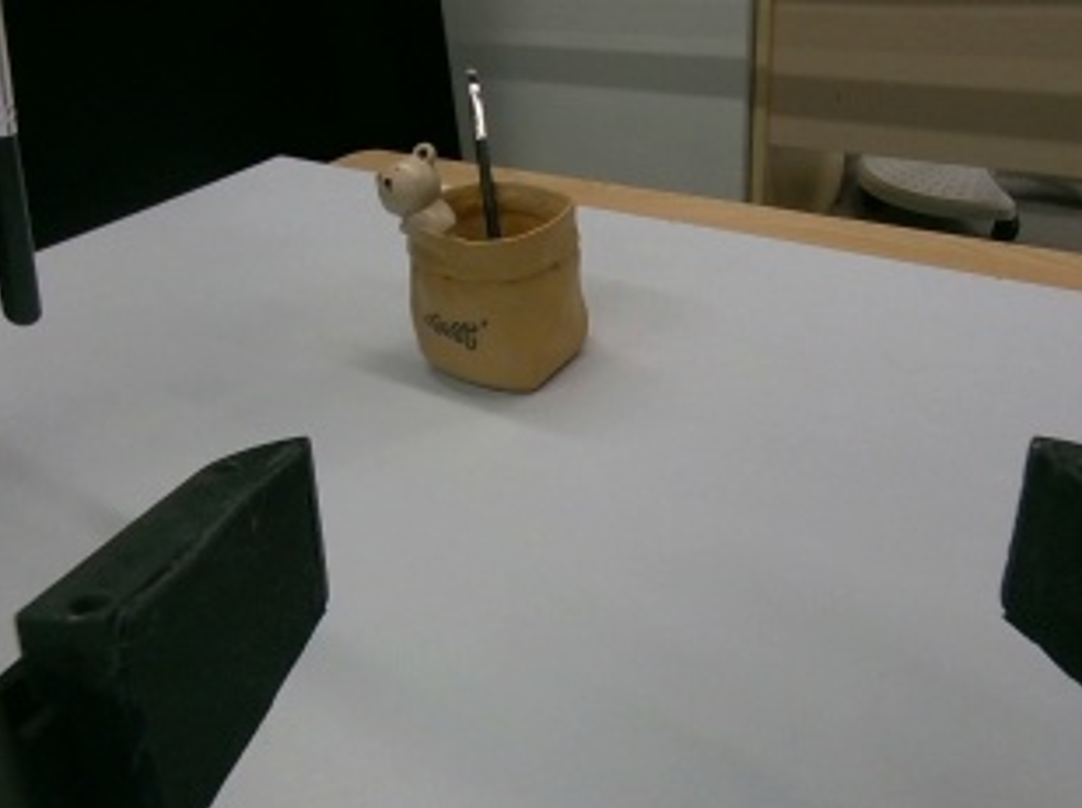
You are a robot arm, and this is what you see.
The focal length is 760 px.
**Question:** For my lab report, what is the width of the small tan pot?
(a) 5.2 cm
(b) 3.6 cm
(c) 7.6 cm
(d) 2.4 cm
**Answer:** c

